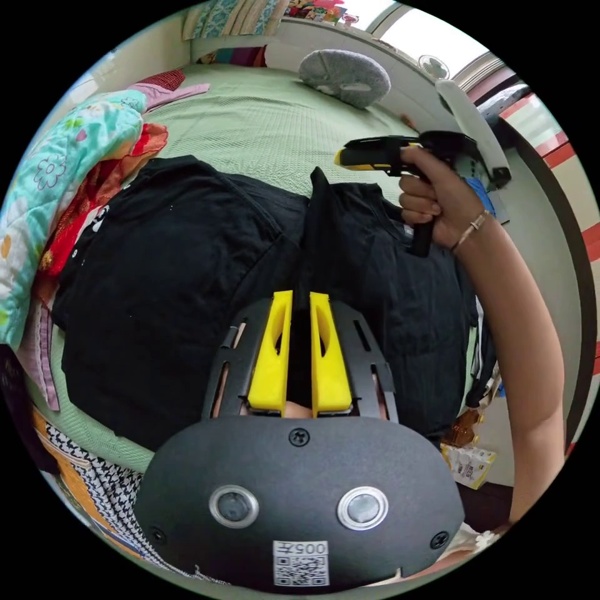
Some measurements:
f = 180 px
Input: Report the depth value at the point at [275, 194]. (Unit: cm) Leave out the unit.
Output: 19.2
Input: depth from camera for the point at [433, 278]
(Unit: cm) Leave out the unit.
Output: 28.9
Input: The point at [426, 191] is how far from the camera? (Unit: cm) Leave out the unit.
Output: 12.7
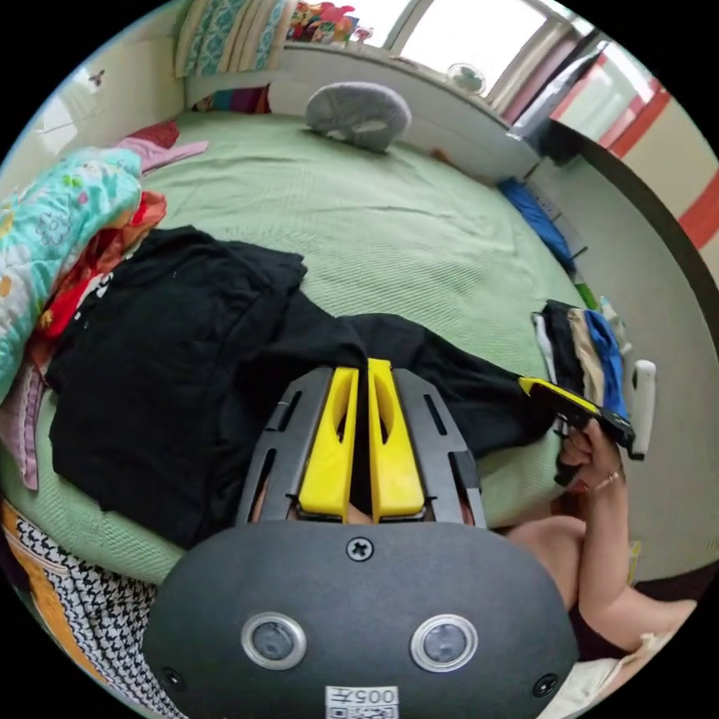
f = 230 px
Input: Report the depth value at the point at [372, 240]. (Unit: cm) Leave out the unit.
Output: 37.7
Input: depth from camera for the point at [500, 454]
(Unit: cm) Leave out the unit.
Output: 28.6
Input: The point at [224, 286] is how far from the camera? (Unit: cm) Leave out the unit.
Output: 23.5
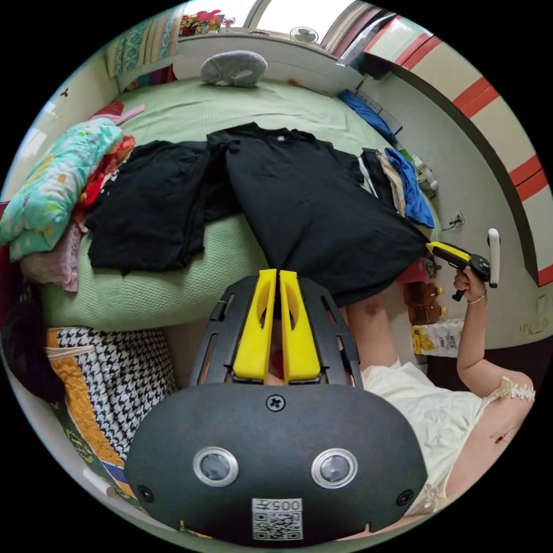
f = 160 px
Input: Report the depth value at the point at [173, 168]. (Unit: cm) Leave out the unit.
Output: 26.4
Input: depth from camera for the point at [370, 358]
(Unit: cm) Leave out the unit.
Output: 30.7
Input: The point at [218, 252] is how far from the camera? (Unit: cm) Leave out the unit.
Output: 29.9
